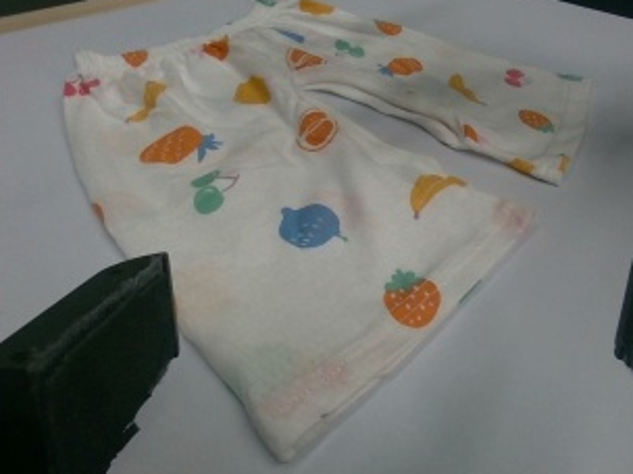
Query: How far back from the lens is the spot at pixel 469,265? A rough figure will do.
Result: 19 cm
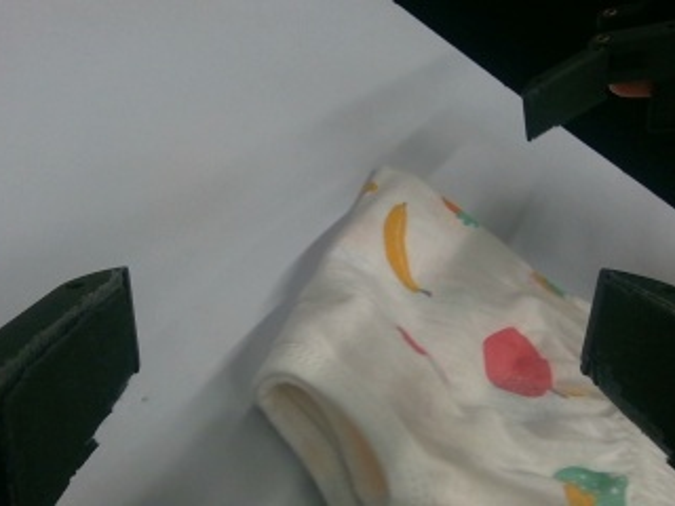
Query: How far back from the lens is the spot at pixel 252,370? A rough figure will do.
Result: 15 cm
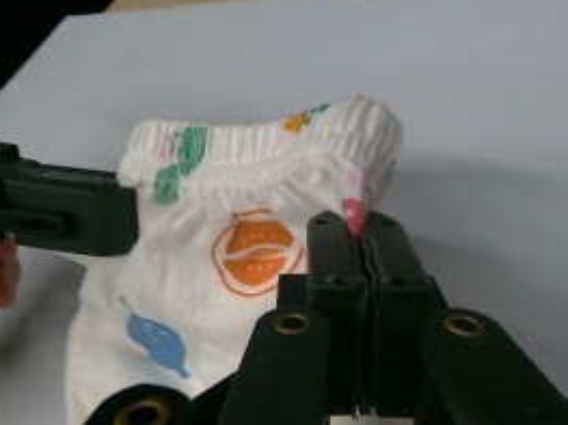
Query: How far back from the lens is the spot at pixel 46,376? A rough figure will do.
Result: 21 cm
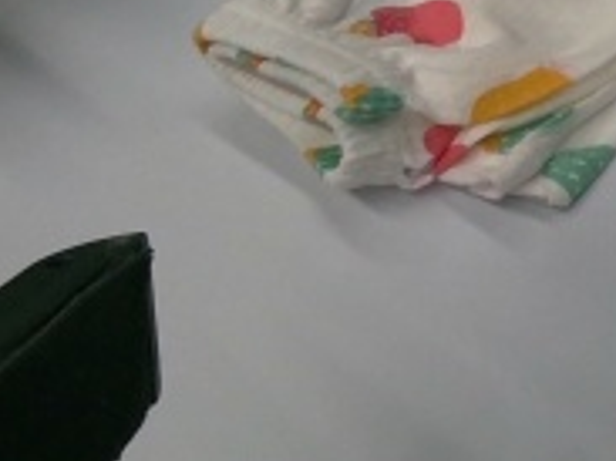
Query: How far back from the lens is the spot at pixel 476,287? A rough figure will do.
Result: 18 cm
